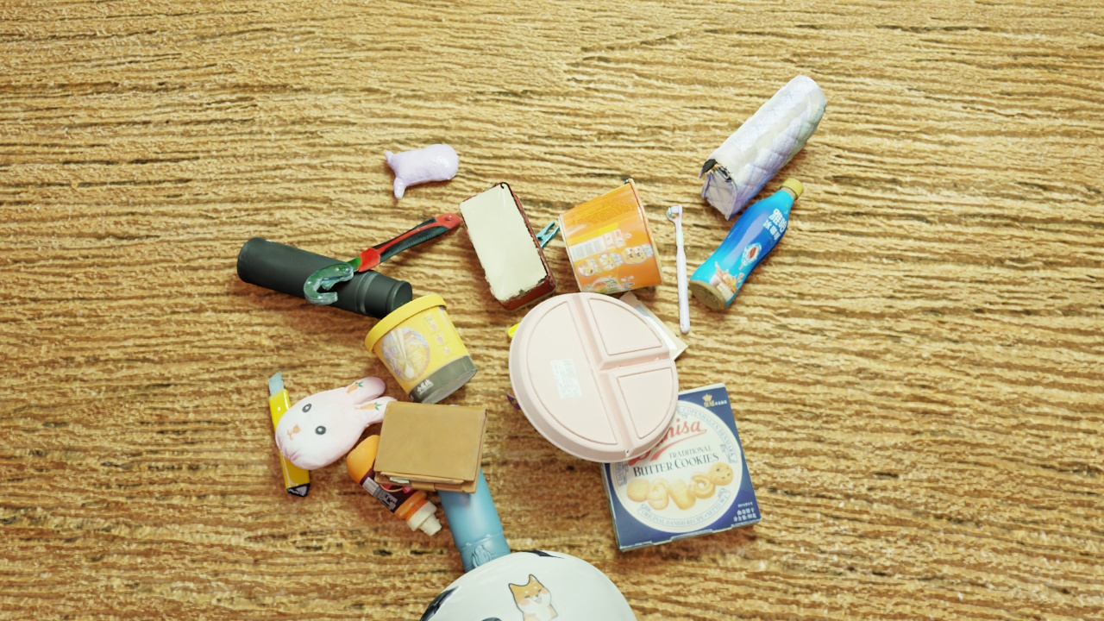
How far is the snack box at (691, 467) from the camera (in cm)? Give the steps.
Opposite edges: (603, 484), (743, 451)
True size ≈ 18.5 cm
Size in the image = sqrt((743 - 603)^2 + (484 - 451)^2) = 144 px
Focal length ≈ 790 px
Distance from the camera = focal length * true size / size in the image = 790 * 18.5 / 144 = 101.5 cm
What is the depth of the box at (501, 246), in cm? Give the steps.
Opposite edges: (482, 191), (530, 302)
True size ≈ 16.8 cm
Size in the image = sqrt((530 - 482)^2 + (302 - 191)^2) = 121 px
Distance from the camera = focal length * true size / size in the image = 790 * 16.8 / 121 = 109.7 cm
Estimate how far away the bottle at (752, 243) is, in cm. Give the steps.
Opposite edges: (799, 181), (700, 301)
True size ≈ 21.7 cm
Size in the image = sqrt((799 - 700)^2 + (301 - 181)^2) = 156 px
Distance from the camera = focal length * true size / size in the image = 790 * 21.7 / 156 = 109.9 cm
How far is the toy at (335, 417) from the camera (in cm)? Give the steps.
Opposite edges: (281, 454), (385, 385)
True size ≈ 16.4 cm
Size in the image = sqrt((385 - 281)^2 + (454 - 385)^2) = 125 px
Distance from the camera = focal length * true size / size in the image = 790 * 16.4 / 125 = 103.6 cm
